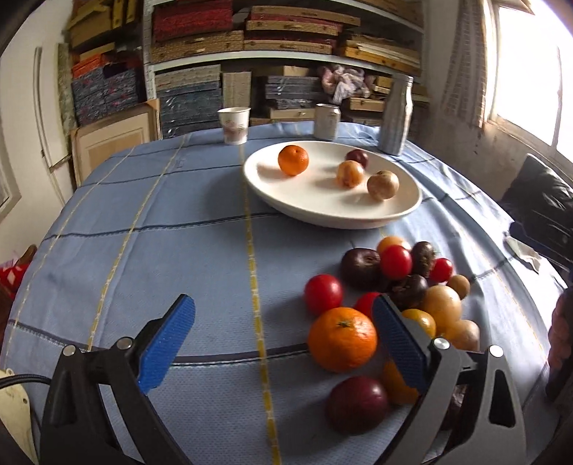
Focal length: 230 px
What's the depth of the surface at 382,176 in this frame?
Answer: 27.1 centimeters.
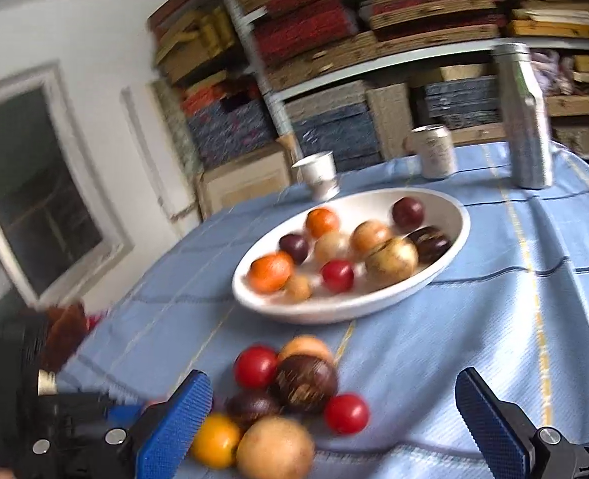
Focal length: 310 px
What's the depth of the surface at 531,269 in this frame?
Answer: 20.2 centimeters.
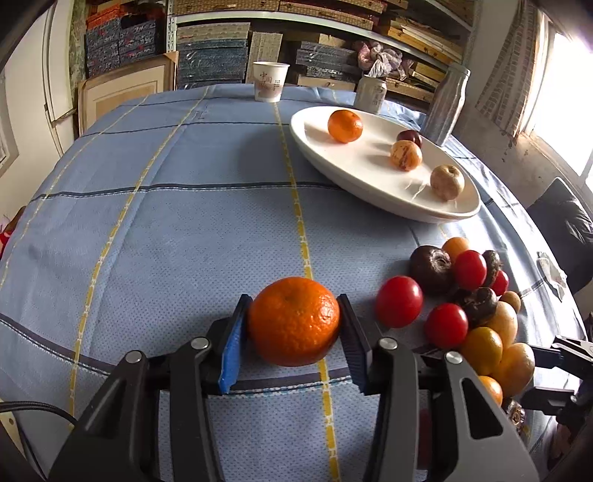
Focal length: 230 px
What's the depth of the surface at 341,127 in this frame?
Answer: 25.0 centimeters.
